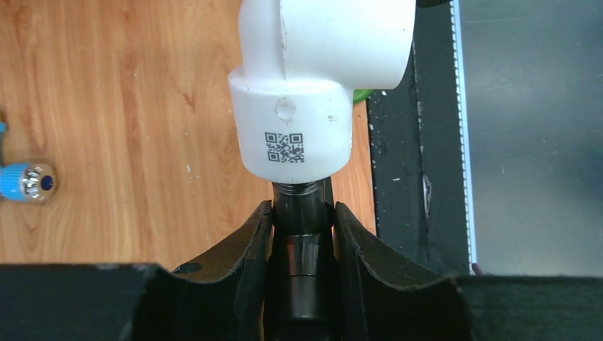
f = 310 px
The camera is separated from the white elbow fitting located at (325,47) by 2.9 in.
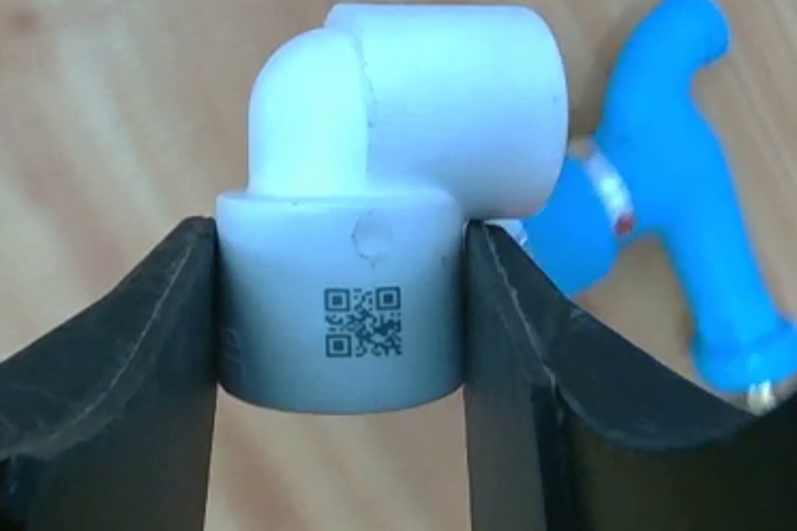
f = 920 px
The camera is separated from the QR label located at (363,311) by 4.8 in.
